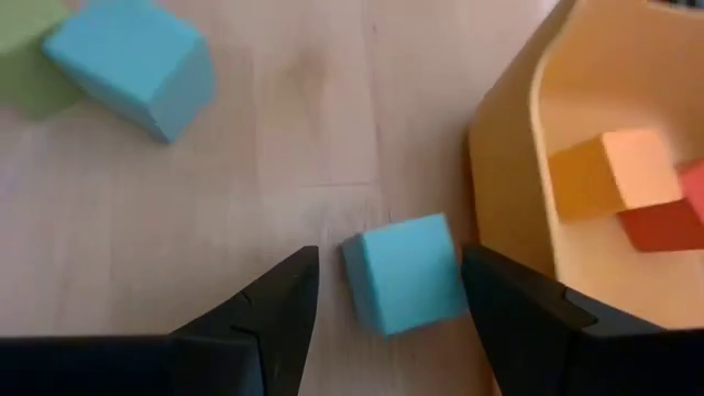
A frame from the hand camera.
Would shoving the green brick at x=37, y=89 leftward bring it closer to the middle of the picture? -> no
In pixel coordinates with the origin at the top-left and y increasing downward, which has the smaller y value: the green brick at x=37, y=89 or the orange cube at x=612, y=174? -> the green brick
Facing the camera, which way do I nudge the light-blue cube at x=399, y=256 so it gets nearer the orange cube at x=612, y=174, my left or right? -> left
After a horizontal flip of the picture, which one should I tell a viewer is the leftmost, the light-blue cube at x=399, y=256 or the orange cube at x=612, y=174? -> the orange cube
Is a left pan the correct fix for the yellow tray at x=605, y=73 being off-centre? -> no
